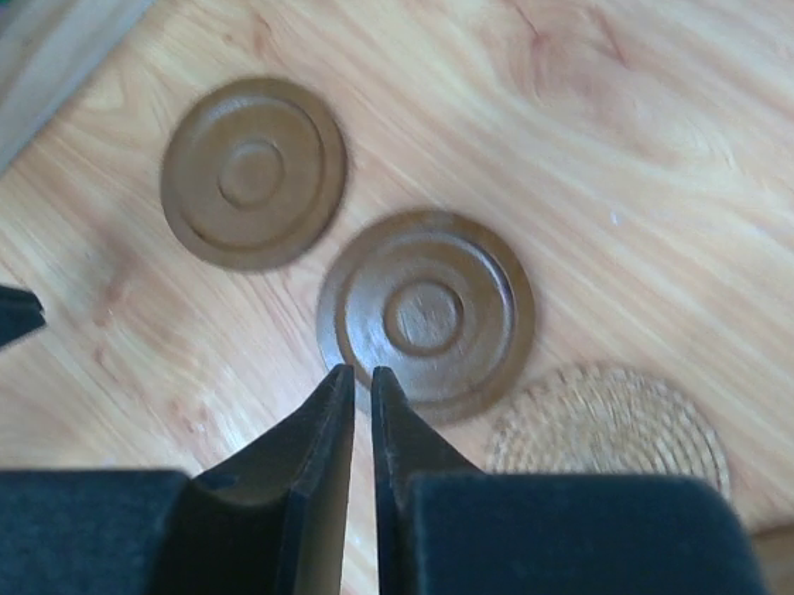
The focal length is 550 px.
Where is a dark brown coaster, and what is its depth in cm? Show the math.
Pixel: (253, 173)
Edges: (253, 79), (253, 269)
Size in pixels = 269 - 79 = 190 px
True size ~ 10.7 cm
Depth = focal length * true size / size in pixels = 550 * 10.7 / 190 = 31.0 cm
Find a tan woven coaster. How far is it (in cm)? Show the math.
Pixel: (595, 417)
Edges: (501, 413), (715, 436)
Size in pixels = sqrt((715 - 501)**2 + (436 - 413)**2) = 215 px
True size ~ 9.5 cm
Depth = focal length * true size / size in pixels = 550 * 9.5 / 215 = 24.3 cm
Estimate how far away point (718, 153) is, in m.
0.257
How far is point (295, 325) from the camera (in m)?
0.298
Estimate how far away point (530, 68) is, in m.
0.281
